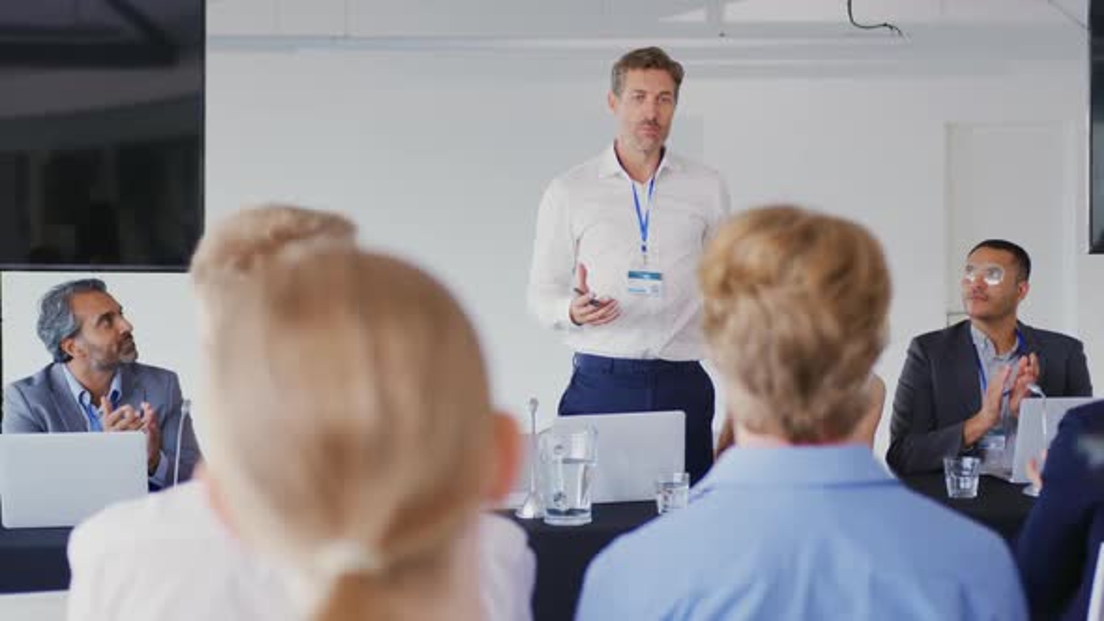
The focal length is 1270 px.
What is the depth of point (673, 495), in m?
2.857
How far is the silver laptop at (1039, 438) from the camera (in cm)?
306.4
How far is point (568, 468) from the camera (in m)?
2.836
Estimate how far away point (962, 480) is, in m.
2.975
